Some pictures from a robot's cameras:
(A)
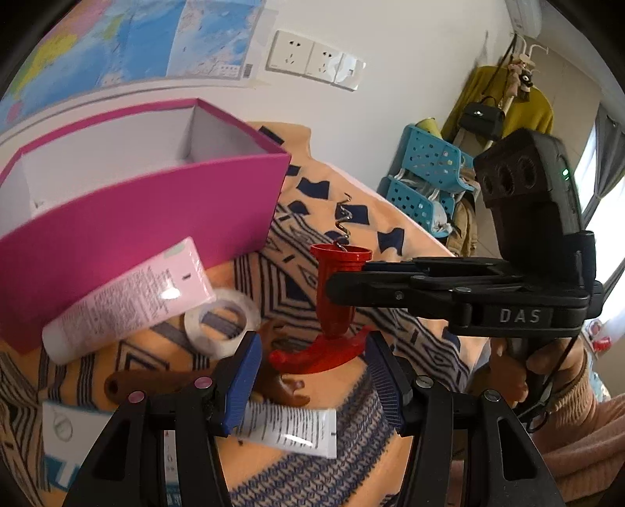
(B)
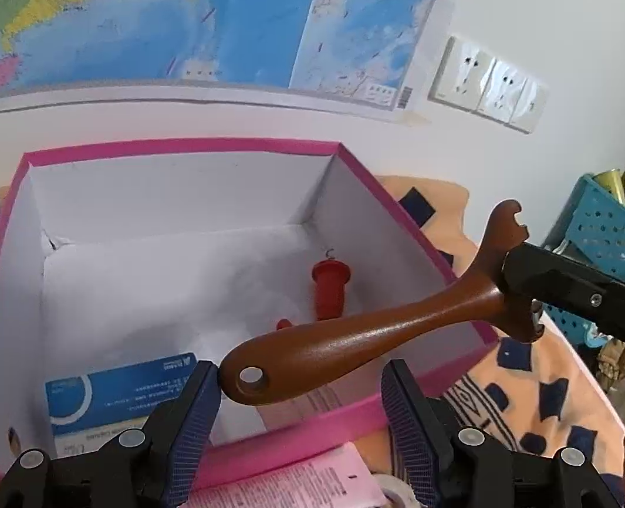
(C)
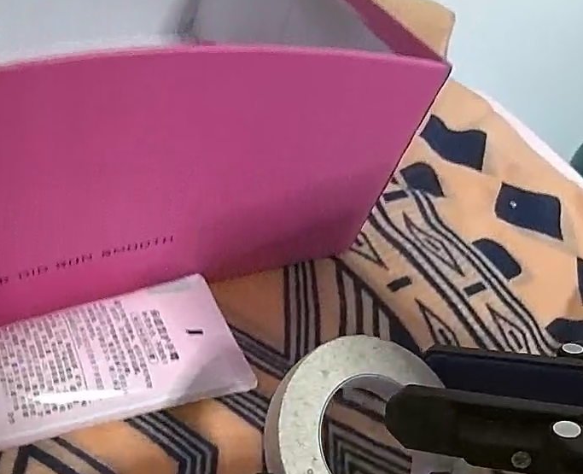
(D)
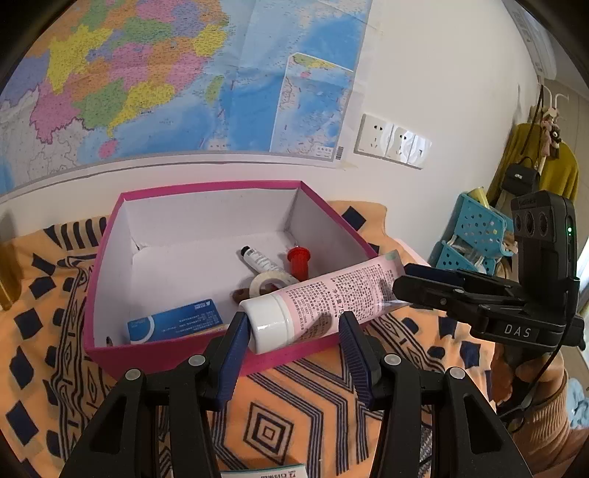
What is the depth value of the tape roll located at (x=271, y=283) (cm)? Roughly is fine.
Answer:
Maybe 29 centimetres.
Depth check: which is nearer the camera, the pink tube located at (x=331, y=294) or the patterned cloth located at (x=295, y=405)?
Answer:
The closer one is the pink tube.
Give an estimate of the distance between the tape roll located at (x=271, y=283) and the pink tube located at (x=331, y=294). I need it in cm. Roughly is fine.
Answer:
My estimate is 16 centimetres.
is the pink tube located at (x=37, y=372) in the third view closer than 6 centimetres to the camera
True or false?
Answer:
False
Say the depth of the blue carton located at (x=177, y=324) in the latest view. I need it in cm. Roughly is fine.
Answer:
Estimated at 21 centimetres.
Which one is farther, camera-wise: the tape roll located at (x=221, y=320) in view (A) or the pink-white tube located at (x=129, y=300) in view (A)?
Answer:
The tape roll lies farther out.
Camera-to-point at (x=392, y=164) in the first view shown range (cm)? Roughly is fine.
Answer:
80 centimetres from the camera.
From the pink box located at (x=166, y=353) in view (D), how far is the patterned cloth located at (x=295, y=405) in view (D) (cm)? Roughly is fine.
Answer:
It comes to 14 centimetres.
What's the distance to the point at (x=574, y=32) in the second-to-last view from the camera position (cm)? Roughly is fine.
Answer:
60 centimetres or so.
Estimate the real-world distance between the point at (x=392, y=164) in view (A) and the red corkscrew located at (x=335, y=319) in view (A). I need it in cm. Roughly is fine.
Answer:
Just about 85 centimetres.
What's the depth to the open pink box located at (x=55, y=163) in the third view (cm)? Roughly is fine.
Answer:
Looks like 14 centimetres.
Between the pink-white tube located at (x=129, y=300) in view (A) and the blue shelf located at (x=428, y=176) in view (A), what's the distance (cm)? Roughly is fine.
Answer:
Best guess: 87 centimetres.
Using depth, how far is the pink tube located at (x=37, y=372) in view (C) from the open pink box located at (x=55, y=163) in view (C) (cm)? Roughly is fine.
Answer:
Roughly 6 centimetres in a straight line.
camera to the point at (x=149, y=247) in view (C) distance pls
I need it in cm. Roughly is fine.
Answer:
It's 18 centimetres away.
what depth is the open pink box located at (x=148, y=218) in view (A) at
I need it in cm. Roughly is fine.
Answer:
Estimated at 13 centimetres.
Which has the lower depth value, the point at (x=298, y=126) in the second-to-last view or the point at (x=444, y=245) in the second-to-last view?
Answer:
The point at (x=298, y=126) in the second-to-last view is in front.
